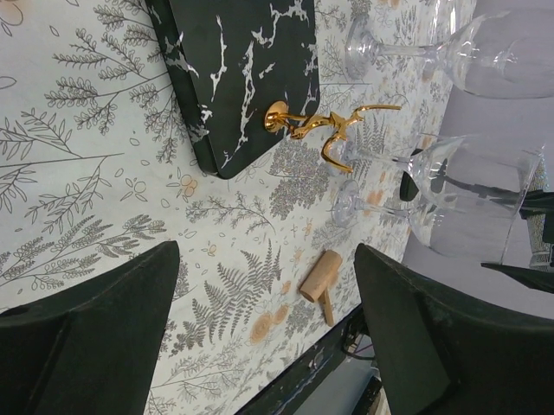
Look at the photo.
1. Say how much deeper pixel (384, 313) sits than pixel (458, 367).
Just about 1.7 in.
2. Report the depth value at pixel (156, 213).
Approximately 9.2 in.
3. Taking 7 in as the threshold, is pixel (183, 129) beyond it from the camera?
yes
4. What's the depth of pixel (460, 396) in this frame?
About 2.8 in from the camera.
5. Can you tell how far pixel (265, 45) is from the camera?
Depth: 9.4 in.
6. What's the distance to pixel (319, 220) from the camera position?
It's roughly 17.4 in from the lens.
